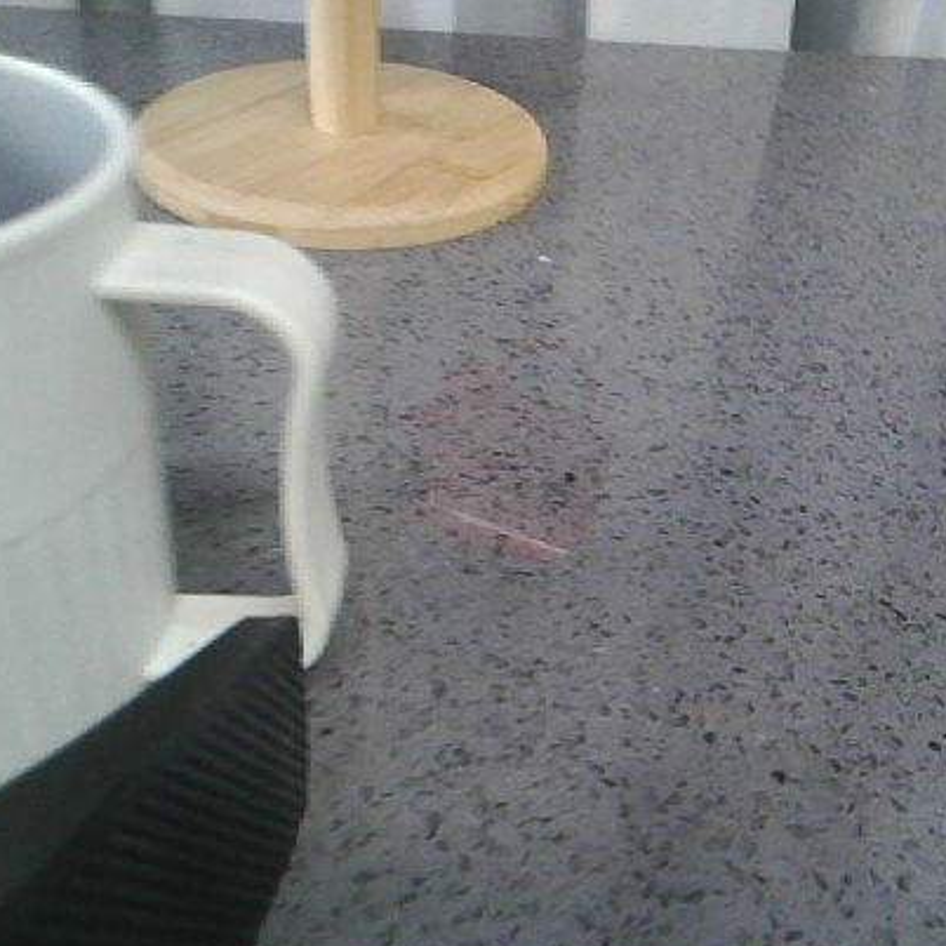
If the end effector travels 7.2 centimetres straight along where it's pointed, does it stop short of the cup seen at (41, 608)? No
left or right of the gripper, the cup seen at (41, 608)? Relative to my fingers, the cup seen at (41, 608) is on my left.
